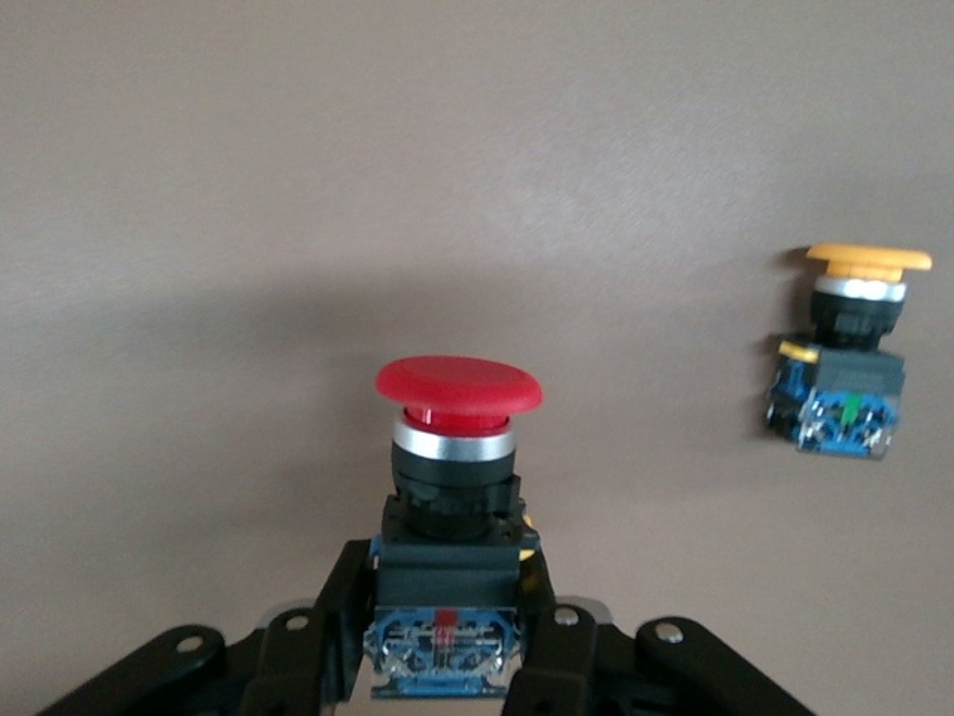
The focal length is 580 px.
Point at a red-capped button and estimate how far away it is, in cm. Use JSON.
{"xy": [465, 396], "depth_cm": 12.4}
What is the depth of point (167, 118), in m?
0.221
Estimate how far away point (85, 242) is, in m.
0.229
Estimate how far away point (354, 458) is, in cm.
24.5
